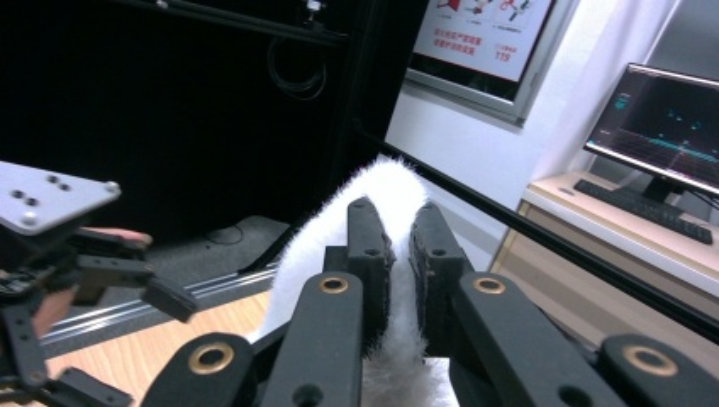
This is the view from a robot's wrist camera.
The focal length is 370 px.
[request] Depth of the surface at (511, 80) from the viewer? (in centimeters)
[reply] 127.3 centimeters
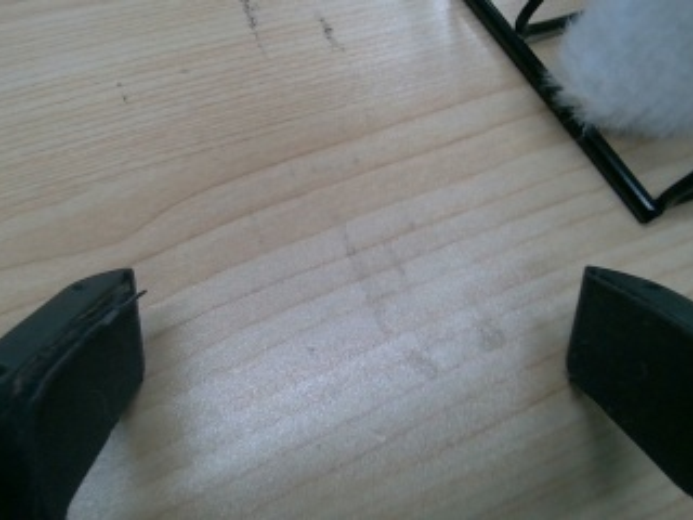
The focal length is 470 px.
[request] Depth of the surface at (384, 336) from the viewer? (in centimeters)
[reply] 11.1 centimeters
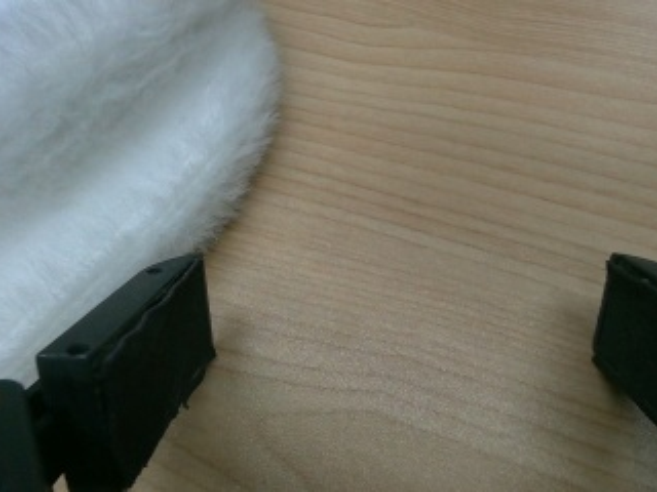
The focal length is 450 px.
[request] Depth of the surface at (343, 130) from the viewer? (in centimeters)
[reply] 12.9 centimeters
